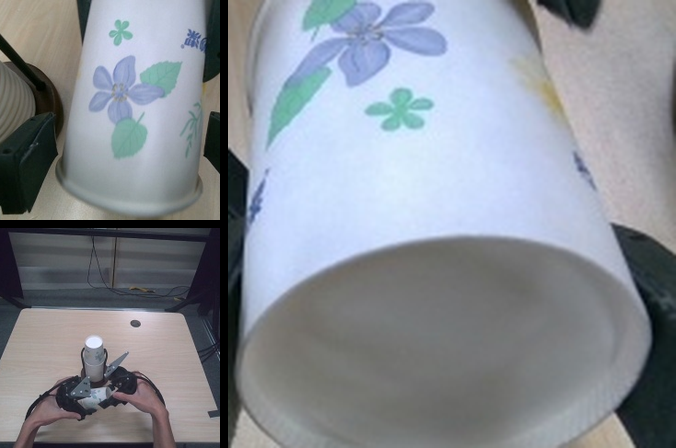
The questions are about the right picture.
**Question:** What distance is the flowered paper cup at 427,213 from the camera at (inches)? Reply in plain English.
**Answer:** Around 2.2 inches.

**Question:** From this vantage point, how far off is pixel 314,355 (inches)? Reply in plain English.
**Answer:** 2.5 inches, roughly.

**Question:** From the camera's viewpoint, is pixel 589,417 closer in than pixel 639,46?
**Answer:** Yes.

